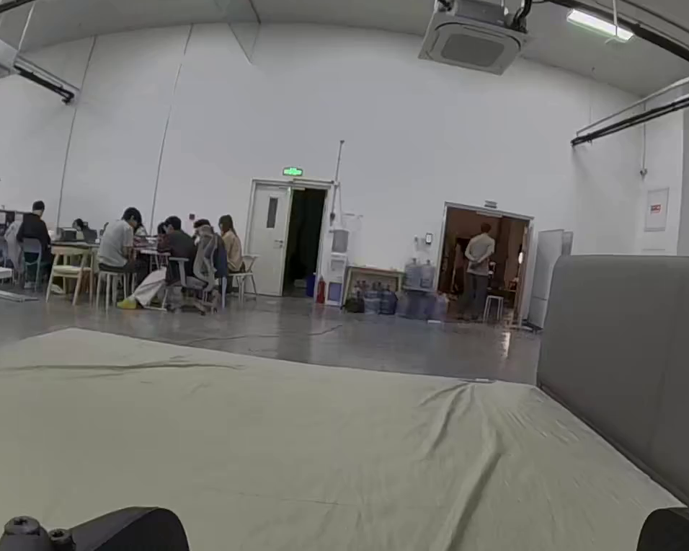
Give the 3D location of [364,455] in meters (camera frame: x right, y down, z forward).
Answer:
(0.033, 0.369, 0.790)

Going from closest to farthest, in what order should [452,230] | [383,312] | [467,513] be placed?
[467,513] → [383,312] → [452,230]

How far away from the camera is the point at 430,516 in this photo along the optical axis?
575 millimetres

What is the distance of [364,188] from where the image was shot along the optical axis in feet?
23.492

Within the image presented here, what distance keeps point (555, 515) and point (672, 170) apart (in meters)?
8.096

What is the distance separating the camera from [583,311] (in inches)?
43.33

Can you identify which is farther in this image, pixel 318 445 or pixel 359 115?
pixel 359 115

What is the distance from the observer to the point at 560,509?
1.881 feet

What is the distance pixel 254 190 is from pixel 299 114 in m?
1.586

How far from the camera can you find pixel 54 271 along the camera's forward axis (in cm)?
463.1

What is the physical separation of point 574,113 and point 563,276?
24.490 feet

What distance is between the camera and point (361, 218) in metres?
7.182

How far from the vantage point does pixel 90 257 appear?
15.871 feet

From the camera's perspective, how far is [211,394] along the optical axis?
105.3cm

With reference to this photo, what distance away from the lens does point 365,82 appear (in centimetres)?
705.7

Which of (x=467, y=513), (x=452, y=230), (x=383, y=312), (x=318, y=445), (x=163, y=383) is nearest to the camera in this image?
(x=467, y=513)

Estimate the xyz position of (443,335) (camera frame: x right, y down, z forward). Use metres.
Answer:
(1.347, 0.819, 5.429)

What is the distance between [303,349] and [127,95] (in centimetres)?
688.0

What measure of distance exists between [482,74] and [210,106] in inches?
201.84

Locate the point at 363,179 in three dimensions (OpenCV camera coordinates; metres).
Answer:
(0.309, -1.691, 7.154)

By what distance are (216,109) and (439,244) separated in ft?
15.963

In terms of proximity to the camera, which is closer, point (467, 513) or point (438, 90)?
point (467, 513)

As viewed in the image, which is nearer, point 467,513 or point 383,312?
point 467,513
